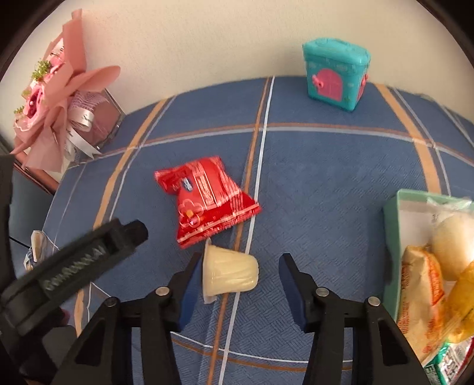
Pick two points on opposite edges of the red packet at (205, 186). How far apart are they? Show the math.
True span: about 6.1 cm
Edges: (196, 160), (221, 230)
Apparent span = sqrt((221 - 196)^2 + (230 - 160)^2) = 74 px
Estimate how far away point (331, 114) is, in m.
0.182
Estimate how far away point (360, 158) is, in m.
0.147
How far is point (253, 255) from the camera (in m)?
0.141
